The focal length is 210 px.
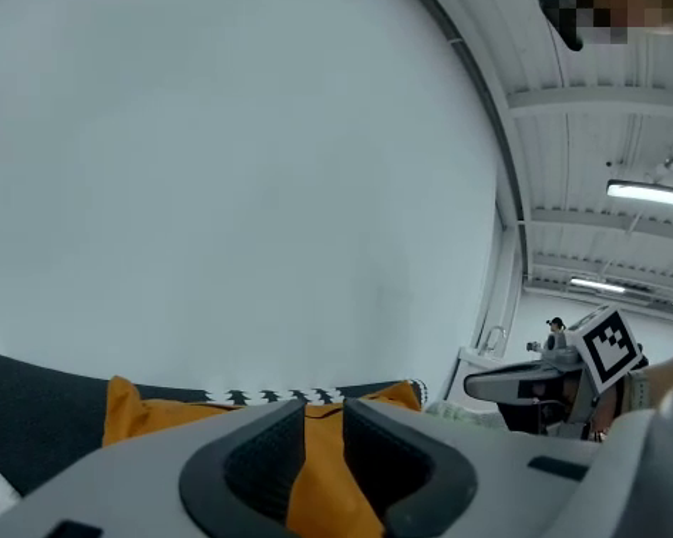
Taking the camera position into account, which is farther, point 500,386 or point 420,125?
point 420,125

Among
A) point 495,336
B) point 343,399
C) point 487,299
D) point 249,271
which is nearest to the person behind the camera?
point 249,271

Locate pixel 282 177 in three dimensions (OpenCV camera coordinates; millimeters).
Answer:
(-101, -177, 393)

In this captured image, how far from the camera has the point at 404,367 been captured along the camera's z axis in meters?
0.730

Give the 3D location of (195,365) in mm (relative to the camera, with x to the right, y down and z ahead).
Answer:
(-234, 155, 291)

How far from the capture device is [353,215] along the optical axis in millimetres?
517

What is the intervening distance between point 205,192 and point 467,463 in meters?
0.404

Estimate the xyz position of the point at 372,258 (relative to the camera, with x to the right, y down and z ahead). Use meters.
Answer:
(0.094, -0.029, 0.568)

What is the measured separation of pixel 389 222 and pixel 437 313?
50.5 centimetres

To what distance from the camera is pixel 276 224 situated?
1.281 ft

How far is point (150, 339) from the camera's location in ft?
0.815

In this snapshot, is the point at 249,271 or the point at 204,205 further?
the point at 249,271

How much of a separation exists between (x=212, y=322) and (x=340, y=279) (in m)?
0.290

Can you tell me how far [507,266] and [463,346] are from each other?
210.7 cm

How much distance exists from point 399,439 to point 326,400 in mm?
426

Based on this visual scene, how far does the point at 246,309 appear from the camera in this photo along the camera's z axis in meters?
0.355

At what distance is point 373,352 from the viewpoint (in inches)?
23.51

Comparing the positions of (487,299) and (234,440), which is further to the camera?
(487,299)

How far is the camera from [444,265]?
883 millimetres

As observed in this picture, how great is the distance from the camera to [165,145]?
25.7 centimetres

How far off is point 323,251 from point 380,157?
0.336 m

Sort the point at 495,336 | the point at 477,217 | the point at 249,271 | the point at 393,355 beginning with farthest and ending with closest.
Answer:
the point at 495,336
the point at 477,217
the point at 393,355
the point at 249,271

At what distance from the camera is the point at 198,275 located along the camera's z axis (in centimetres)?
30.2
